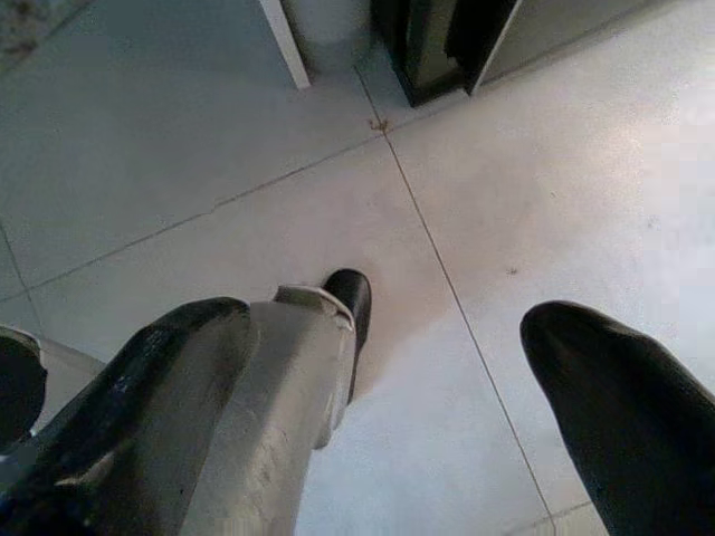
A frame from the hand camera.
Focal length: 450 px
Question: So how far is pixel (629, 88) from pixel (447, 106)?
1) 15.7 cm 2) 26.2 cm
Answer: 2) 26.2 cm

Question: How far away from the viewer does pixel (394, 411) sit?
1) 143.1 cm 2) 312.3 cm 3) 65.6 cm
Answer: 3) 65.6 cm

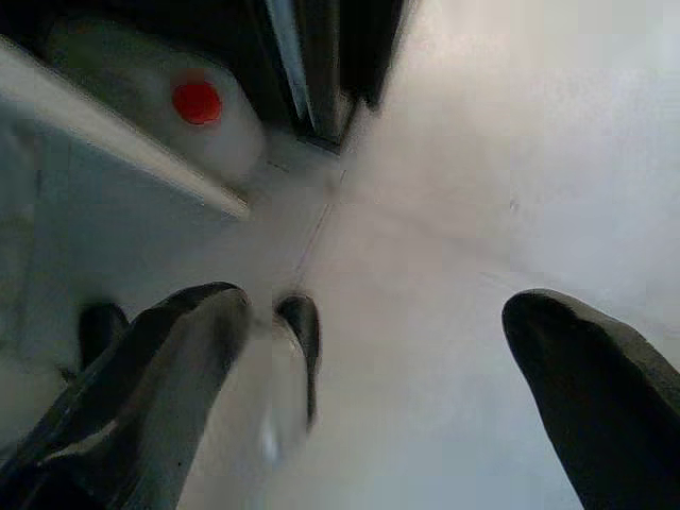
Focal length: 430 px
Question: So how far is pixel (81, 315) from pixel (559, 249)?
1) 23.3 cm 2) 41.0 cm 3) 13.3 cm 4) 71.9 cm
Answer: 4) 71.9 cm

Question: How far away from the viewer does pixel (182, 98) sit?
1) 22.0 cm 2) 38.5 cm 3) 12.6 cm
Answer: 2) 38.5 cm

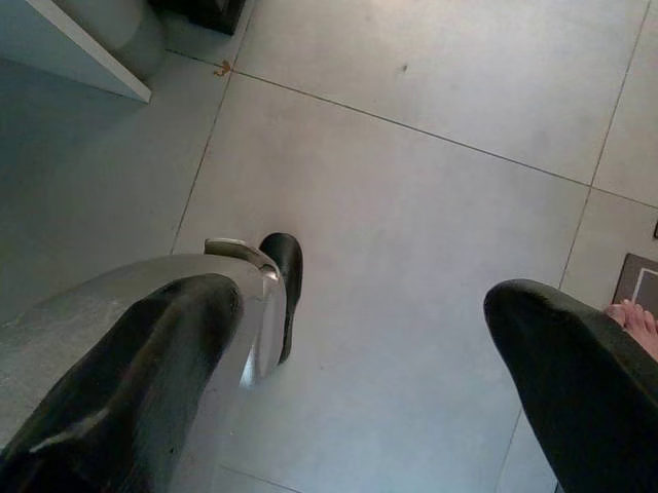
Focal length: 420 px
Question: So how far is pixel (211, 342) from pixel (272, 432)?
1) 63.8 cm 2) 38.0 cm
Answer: 1) 63.8 cm

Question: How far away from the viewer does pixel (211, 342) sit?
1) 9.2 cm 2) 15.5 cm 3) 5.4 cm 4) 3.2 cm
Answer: 1) 9.2 cm

